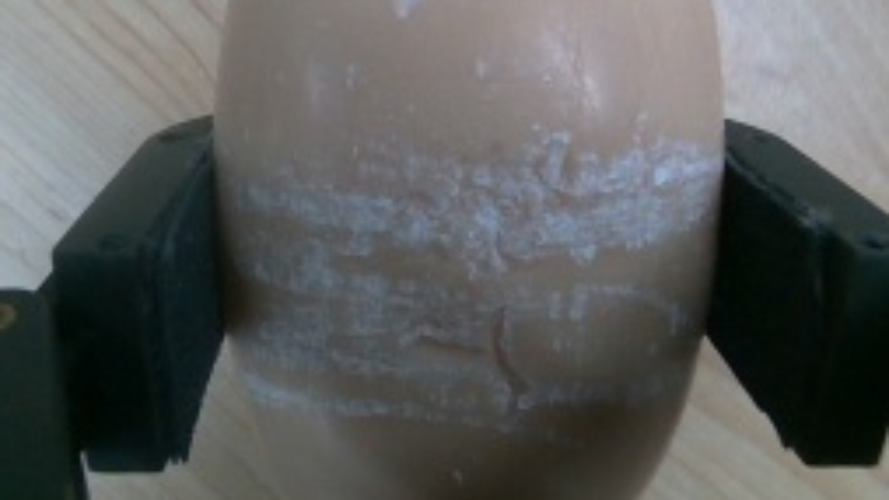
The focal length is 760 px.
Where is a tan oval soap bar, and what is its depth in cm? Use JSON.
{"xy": [470, 85], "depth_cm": 6.7}
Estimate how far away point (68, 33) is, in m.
0.133
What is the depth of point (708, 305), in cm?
8.6
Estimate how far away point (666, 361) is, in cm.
8.0
